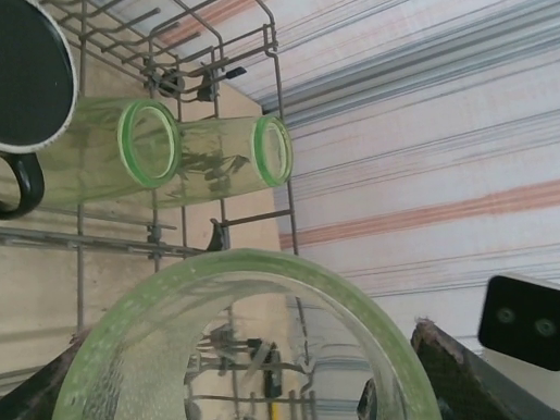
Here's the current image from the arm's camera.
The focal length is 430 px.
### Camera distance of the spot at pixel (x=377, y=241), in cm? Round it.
74 cm

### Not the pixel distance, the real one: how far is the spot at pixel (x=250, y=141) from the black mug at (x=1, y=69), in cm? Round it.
18 cm

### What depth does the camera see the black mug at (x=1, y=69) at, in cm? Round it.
19 cm

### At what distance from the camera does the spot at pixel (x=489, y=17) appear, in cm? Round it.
65 cm

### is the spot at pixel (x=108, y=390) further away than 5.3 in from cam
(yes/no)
no

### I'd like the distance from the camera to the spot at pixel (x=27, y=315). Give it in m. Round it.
0.32 m

